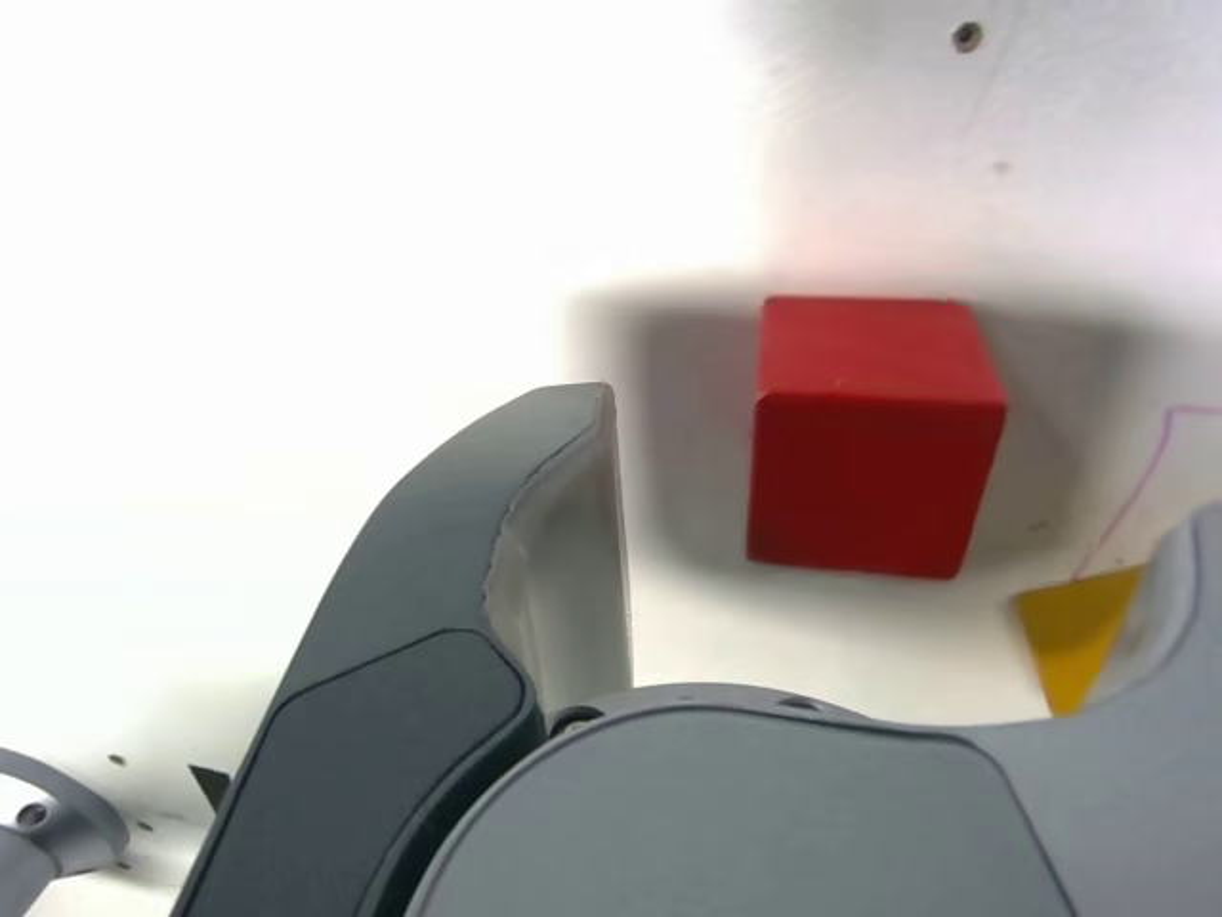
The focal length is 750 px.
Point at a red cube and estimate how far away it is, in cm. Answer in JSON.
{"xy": [875, 461], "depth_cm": 12.2}
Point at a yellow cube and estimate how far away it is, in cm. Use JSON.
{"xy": [1081, 639], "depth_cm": 19.1}
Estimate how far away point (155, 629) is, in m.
0.279
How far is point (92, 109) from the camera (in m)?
0.162
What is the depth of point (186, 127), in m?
0.160
